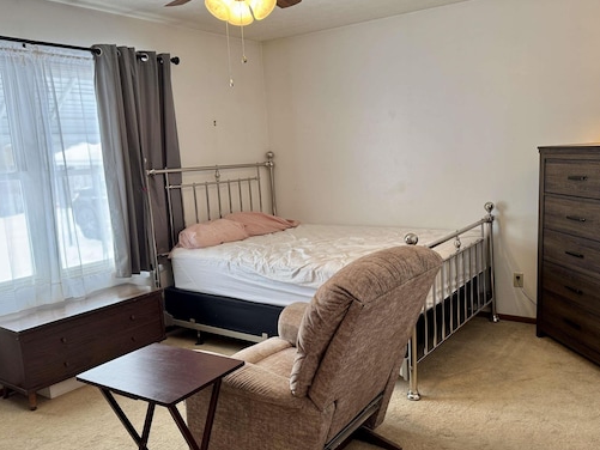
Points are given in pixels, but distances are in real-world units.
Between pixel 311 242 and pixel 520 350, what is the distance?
160cm

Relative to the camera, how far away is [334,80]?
476cm

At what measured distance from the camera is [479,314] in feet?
14.0

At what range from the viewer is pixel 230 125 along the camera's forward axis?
4882 millimetres

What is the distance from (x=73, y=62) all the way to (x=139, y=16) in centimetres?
74

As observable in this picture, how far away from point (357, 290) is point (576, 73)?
283 cm

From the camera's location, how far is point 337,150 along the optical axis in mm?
4846

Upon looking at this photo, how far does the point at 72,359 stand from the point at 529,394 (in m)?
2.64

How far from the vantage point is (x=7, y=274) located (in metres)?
3.35

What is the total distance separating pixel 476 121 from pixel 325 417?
289 cm

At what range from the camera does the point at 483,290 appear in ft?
13.4

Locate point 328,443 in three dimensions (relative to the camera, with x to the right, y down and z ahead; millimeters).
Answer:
(110, 834, 2071)

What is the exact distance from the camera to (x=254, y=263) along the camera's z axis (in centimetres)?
362

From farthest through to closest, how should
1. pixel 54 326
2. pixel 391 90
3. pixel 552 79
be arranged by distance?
1. pixel 391 90
2. pixel 552 79
3. pixel 54 326

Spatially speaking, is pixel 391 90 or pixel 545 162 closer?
pixel 545 162

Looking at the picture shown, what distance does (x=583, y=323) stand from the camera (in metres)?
3.24

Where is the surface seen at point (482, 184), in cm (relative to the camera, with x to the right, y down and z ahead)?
(137, -30, 413)

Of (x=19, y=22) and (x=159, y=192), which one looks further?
(x=159, y=192)

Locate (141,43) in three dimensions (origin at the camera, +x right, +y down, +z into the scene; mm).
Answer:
(-1174, -1347, 4190)

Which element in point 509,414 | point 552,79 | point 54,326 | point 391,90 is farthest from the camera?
point 391,90

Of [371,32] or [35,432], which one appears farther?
[371,32]

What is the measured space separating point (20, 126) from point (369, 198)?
2.66 m

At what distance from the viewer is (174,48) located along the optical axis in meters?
4.41
